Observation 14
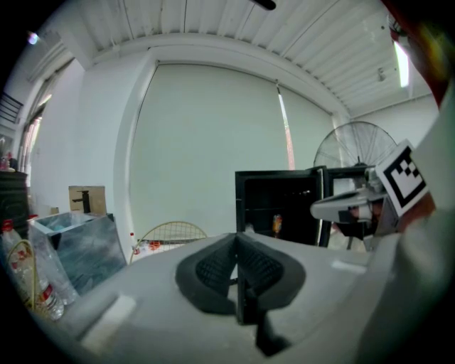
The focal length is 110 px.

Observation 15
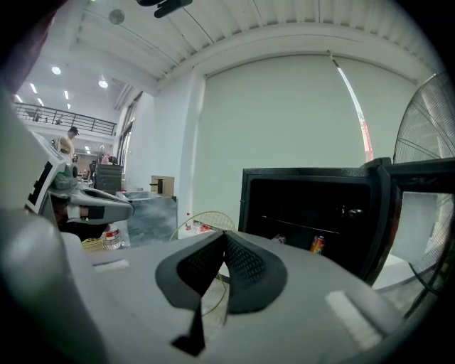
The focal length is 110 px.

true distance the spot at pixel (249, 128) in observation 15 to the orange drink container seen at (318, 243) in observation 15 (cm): 103.8
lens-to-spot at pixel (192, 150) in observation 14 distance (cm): 95.1
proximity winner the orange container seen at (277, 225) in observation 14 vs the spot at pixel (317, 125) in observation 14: orange container seen at (277, 225) in observation 14
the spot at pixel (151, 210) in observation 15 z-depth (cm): 87.9
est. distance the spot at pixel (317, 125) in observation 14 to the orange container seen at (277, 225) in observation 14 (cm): 202.4
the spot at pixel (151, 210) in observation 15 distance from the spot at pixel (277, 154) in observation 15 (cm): 126.0
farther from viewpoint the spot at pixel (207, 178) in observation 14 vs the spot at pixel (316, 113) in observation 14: spot at pixel (316, 113) in observation 14
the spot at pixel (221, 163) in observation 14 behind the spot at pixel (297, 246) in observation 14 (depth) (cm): 95.1
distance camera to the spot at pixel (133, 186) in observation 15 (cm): 181.0
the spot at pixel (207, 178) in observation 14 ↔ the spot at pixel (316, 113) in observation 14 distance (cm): 229.0
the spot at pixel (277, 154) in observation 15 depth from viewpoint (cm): 86.3
